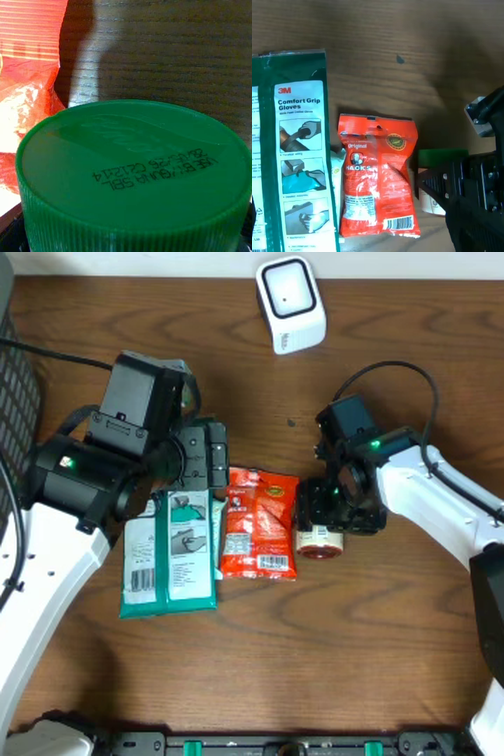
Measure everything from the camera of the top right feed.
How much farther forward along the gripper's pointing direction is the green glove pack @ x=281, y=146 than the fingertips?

The green glove pack @ x=281, y=146 is 6.3 in ahead.

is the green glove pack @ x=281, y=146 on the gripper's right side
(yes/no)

No.

